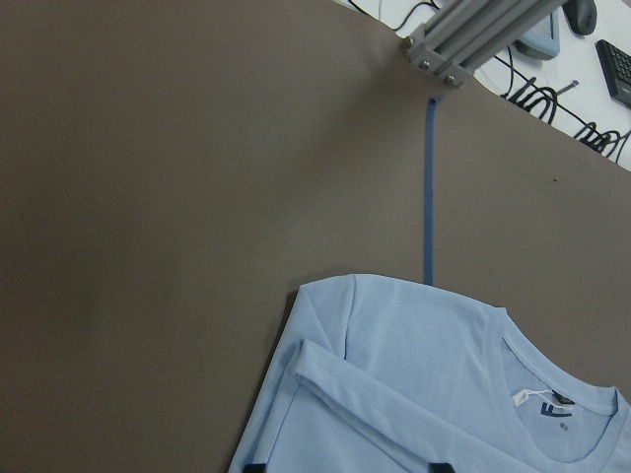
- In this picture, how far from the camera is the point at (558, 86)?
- 0.799 m
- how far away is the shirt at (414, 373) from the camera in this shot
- 0.332 m
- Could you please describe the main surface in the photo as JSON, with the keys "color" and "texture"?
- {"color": "brown", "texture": "smooth"}
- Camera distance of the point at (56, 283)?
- 0.236 m
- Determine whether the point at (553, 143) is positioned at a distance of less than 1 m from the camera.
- Yep
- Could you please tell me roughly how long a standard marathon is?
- About 42.2 kilometres
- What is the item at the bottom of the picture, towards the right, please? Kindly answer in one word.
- Shirt
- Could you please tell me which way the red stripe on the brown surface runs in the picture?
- The stripe is actually blue, and it runs roughly up and down in the picture.
